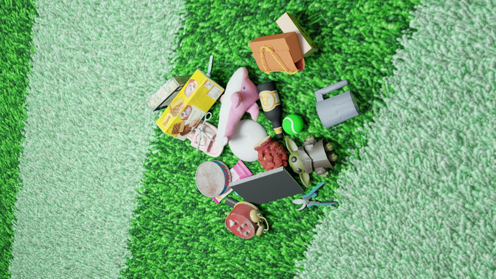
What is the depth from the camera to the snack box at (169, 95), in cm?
122.4
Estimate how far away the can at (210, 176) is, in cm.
127.9
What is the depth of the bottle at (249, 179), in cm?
123.7
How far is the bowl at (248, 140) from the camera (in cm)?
121.0
